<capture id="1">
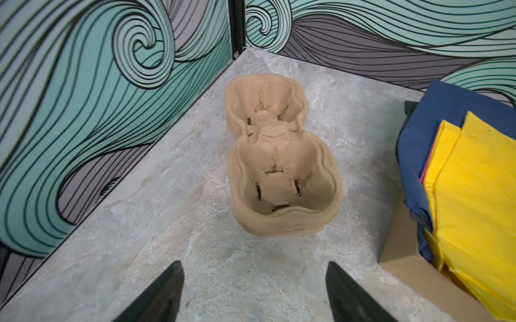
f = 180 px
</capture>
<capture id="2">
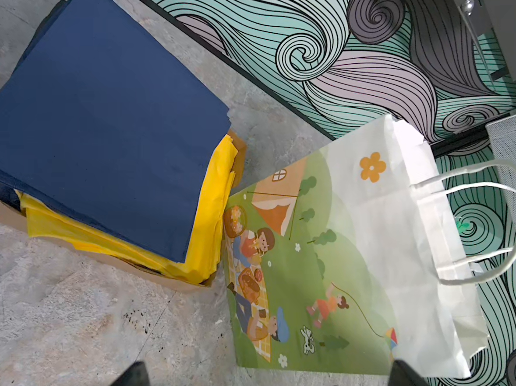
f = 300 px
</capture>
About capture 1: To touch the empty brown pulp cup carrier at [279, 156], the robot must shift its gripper 0.031 meters to the right, 0.004 meters up and 0.128 meters forward.
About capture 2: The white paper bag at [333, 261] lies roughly 0.210 meters from the fingertips.
